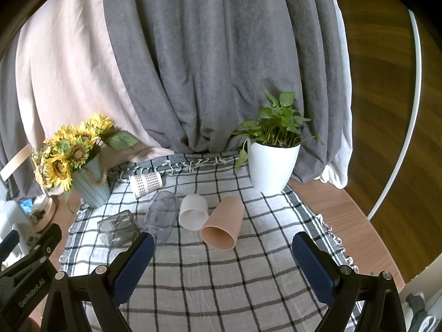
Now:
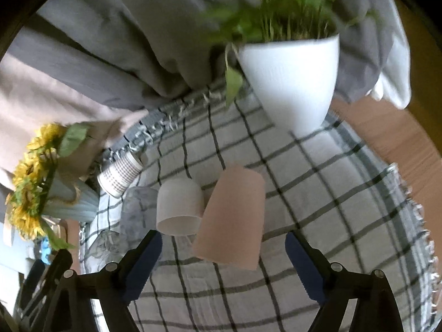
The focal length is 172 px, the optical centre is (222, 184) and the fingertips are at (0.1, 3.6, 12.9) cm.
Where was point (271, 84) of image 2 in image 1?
[259, 164]
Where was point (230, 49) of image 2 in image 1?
[247, 140]
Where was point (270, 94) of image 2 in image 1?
[257, 169]
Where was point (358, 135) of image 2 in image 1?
[300, 200]
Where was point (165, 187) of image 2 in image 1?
[188, 197]
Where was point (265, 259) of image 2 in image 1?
[237, 248]
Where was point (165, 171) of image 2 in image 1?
[179, 194]
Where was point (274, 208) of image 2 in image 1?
[245, 224]
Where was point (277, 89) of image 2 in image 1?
[262, 168]
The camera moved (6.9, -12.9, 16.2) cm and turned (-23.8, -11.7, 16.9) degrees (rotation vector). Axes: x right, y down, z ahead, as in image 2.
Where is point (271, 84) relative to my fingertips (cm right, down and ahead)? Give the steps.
Match in image 1: (259, 164)
Lens distortion: too large to triangulate
Estimated depth ≈ 17.3 cm
Right of the camera ≈ 5.8 cm
Down from the camera ≈ -11.9 cm
Offset = (right, down, depth) - fingertips = (5.8, -11.9, 17.3) - (0.1, 3.6, 12.9) = (5.7, -15.5, 4.4) cm
Is that point where the fingertips would close? no
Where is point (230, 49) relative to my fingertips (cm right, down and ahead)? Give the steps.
Match in image 1: (247, 140)
Lens distortion: large, but it has little effect on this depth
Corrected for the turn = (247, 140) rotated by (23.8, 11.7, -16.9) degrees = (264, 31)
Parallax in x = 264 - 230 = 34 px
Pixels from centre = 264 - 222 = 42 px
Depth = (focal length * move right - pixels from centre * move ahead) / parallax = (172 * 6.9 - 42 * 16.2) / 34 = (1186.8 - 680.4) / 34 = 506.4 / 34 = 14.9 cm
Right of the camera ≈ 0.9 cm
Down from the camera ≈ -15.3 cm
Offset = (right, down, depth) - fingertips = (0.9, -15.3, 14.9) - (0.1, 3.6, 12.9) = (0.8, -18.9, 2.0) cm
Is that point where the fingertips would close? no
